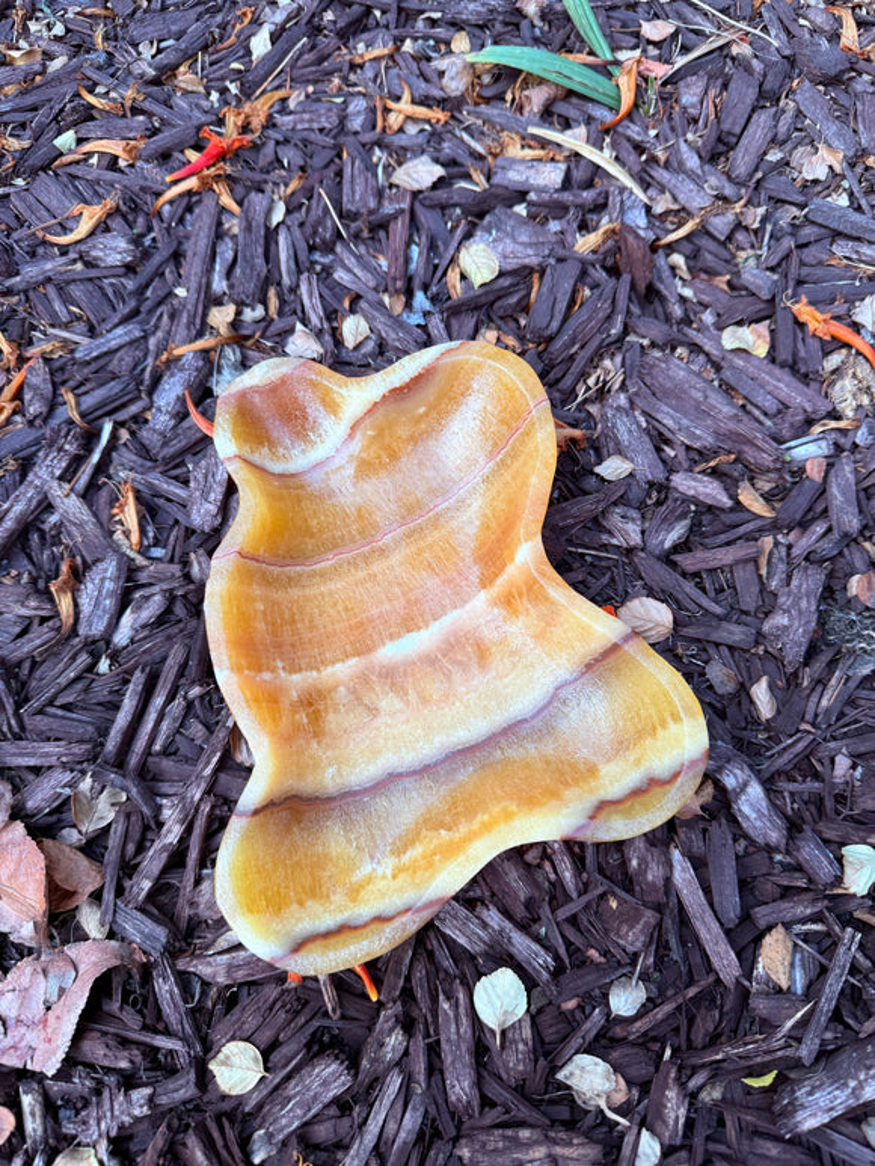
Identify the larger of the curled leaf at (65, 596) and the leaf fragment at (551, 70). leaf fragment
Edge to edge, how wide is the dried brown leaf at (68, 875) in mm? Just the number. 16
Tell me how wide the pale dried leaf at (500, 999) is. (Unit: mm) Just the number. 15
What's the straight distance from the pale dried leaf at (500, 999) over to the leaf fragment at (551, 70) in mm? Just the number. 302
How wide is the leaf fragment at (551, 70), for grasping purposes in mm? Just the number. 10
